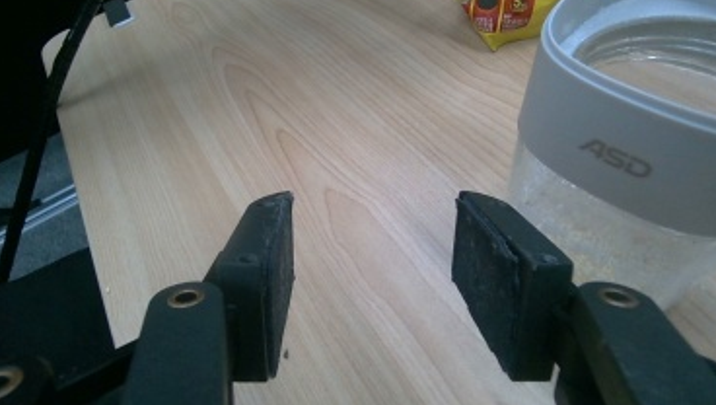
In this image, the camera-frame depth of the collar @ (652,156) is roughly 105 millimeters.
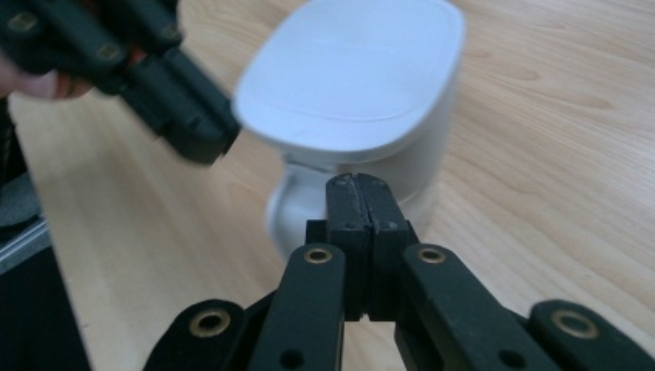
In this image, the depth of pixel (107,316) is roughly 208 millimeters.
